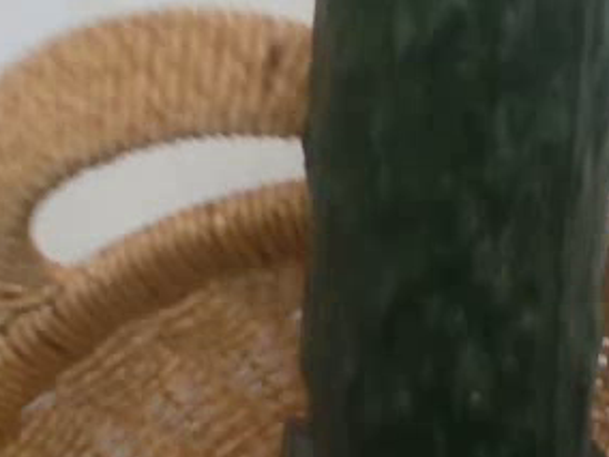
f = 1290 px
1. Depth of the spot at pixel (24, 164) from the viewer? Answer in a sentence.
The camera sees the spot at pixel (24, 164) at a depth of 23.6 cm.
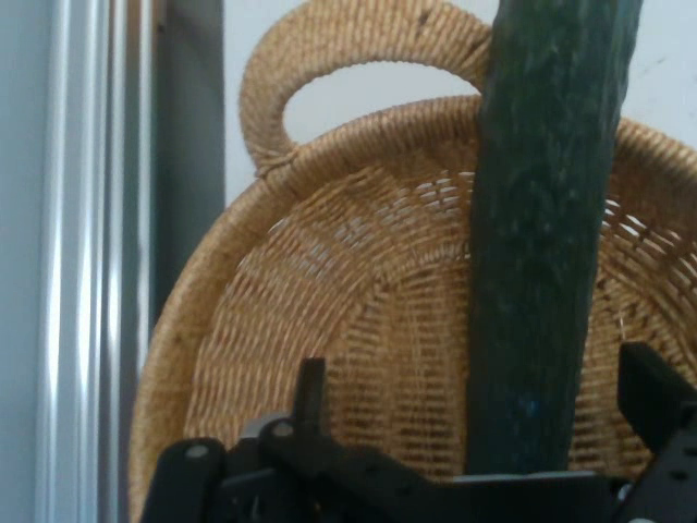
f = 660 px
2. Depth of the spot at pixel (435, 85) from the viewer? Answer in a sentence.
The camera sees the spot at pixel (435, 85) at a depth of 30.5 cm.
